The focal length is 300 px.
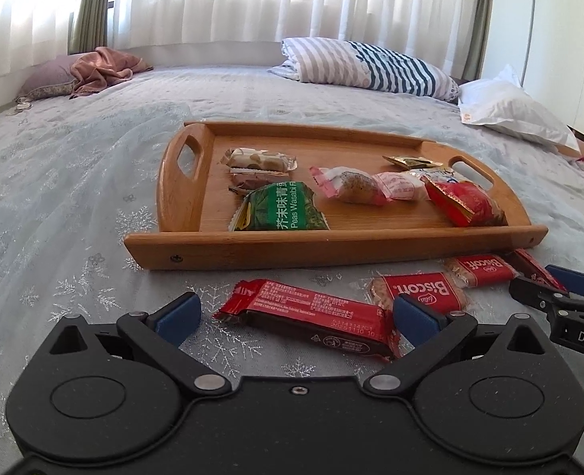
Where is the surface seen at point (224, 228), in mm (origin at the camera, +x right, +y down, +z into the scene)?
(-48, -7, 210)

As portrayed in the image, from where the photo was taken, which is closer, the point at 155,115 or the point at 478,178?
the point at 478,178

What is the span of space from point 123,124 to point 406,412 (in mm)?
452

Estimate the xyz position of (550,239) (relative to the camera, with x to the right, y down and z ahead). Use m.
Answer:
(0.309, 0.008, 0.257)

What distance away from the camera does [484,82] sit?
3.632 ft

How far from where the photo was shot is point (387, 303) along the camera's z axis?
164mm

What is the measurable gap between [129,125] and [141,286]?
0.305 m

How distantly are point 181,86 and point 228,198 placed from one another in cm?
73.2

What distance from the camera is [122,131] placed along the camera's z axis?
344 millimetres

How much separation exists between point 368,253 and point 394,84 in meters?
1.252

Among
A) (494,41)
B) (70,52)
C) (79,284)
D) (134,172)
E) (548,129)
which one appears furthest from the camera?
(494,41)

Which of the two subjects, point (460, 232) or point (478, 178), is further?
point (478, 178)

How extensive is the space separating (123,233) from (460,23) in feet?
7.046

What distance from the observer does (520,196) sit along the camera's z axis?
1.142 ft

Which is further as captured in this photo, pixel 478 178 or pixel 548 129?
pixel 548 129

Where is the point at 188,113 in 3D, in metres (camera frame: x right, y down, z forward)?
(-0.161, -0.188, 0.412)

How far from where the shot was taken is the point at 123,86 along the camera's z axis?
774 millimetres

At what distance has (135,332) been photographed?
0.265ft

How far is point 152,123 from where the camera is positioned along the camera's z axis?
1.208ft

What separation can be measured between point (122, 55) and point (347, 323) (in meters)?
1.507

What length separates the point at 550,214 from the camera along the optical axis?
31.9cm

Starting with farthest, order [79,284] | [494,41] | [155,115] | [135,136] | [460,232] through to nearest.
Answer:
[494,41], [155,115], [135,136], [460,232], [79,284]

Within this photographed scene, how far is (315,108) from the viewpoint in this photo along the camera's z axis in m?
0.608
